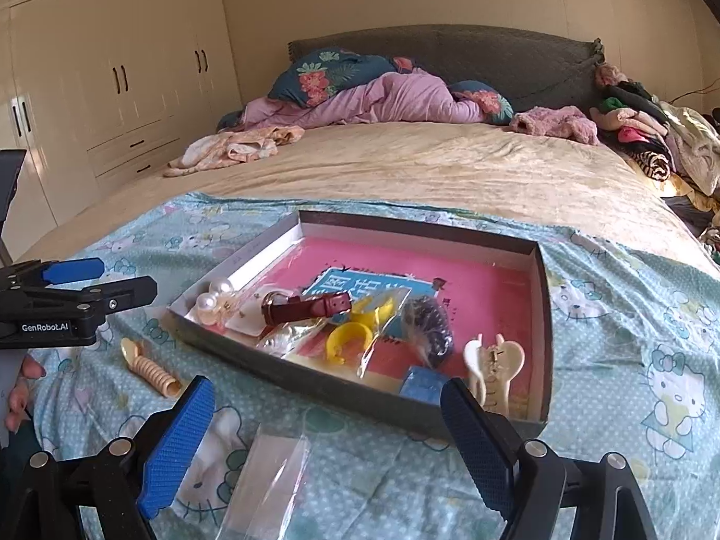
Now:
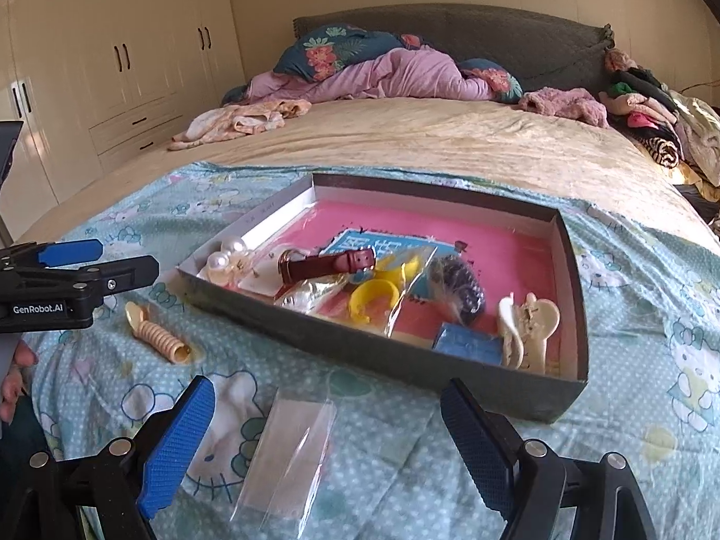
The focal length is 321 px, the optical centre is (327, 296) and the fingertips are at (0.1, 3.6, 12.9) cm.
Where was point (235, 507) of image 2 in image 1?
[220, 529]
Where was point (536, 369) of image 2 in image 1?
[500, 407]
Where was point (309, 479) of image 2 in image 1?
[284, 507]
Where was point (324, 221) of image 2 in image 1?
[308, 259]
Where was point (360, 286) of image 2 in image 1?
[337, 328]
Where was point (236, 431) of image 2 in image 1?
[221, 462]
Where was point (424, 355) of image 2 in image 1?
[391, 398]
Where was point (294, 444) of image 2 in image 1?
[271, 476]
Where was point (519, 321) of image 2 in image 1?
[484, 364]
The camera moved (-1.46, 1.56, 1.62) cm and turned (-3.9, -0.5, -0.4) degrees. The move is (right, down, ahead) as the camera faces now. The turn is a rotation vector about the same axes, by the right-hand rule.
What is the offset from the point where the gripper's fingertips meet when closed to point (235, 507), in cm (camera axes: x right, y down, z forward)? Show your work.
Match in image 1: (220, 529)
Lens distortion: too large to triangulate
Estimated depth ≈ 14.1 cm
Right of the camera ≈ -5.0 cm
Down from the camera ≈ 11.4 cm
From the fingertips = (right, down, depth) − fingertips = (-5.0, 11.4, 14.1) − (0.1, 3.6, 12.9) = (-5.1, 7.8, 1.2) cm
Would the fingertips close on that exact spot? no
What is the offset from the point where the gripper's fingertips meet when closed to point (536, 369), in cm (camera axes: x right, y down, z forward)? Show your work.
Match in image 1: (500, 407)
Lens distortion: too large to triangulate
Estimated depth ≈ 14.7 cm
Right of the camera ≈ 11.6 cm
Down from the camera ≈ 4.0 cm
From the fingertips = (right, down, depth) − fingertips = (11.6, 4.0, 14.7) − (0.1, 3.6, 12.9) = (11.5, 0.4, 1.8) cm
Would the fingertips close on that exact spot? no
